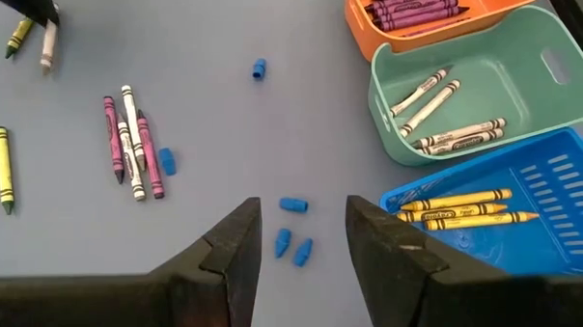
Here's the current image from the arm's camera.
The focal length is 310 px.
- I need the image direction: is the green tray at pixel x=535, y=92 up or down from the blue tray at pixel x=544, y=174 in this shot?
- up
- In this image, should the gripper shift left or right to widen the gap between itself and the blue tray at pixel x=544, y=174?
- left
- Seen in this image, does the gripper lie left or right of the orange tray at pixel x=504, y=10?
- left
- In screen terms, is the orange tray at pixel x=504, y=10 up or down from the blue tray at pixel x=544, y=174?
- up
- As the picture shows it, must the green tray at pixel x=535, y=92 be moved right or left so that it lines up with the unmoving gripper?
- left
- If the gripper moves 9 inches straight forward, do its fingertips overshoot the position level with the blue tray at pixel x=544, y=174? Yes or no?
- yes
